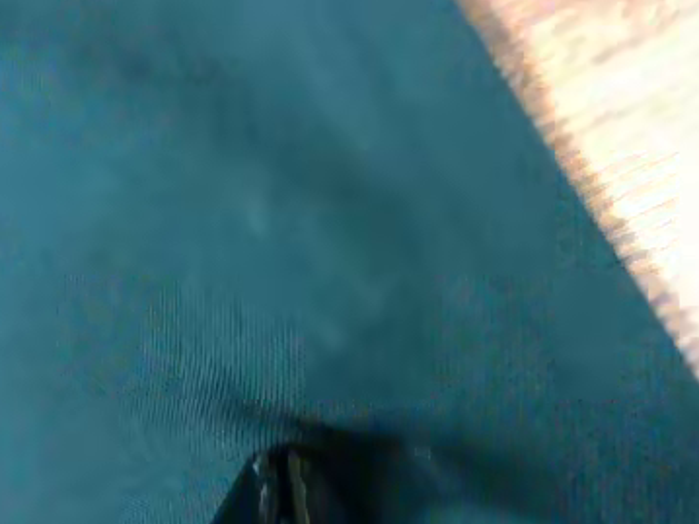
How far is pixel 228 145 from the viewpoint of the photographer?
0.104 metres

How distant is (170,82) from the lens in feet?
0.351

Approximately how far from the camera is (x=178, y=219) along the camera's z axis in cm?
10.8

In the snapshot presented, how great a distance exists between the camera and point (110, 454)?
0.112 metres

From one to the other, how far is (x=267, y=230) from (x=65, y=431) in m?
0.055

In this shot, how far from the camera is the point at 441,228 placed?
0.314 ft

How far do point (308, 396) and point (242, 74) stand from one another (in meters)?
0.053

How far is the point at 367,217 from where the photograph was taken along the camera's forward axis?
98 mm

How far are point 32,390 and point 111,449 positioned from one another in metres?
0.021

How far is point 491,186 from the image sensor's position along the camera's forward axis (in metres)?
0.093

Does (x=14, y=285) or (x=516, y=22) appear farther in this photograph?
(x=14, y=285)

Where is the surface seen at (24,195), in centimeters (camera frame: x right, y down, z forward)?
(-6.3, -1.3, 11.7)

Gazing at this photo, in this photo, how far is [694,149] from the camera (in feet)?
0.275

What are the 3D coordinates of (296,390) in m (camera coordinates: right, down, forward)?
(-0.009, 0.020, 0.101)

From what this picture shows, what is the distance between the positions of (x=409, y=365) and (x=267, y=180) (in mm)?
37

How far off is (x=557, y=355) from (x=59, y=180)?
0.091 metres

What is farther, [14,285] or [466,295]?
[14,285]

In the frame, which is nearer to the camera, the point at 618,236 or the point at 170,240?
the point at 618,236

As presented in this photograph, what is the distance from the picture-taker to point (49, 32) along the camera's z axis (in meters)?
0.114

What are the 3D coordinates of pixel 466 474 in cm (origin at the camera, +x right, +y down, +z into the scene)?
(1.7, 3.1, 9.5)
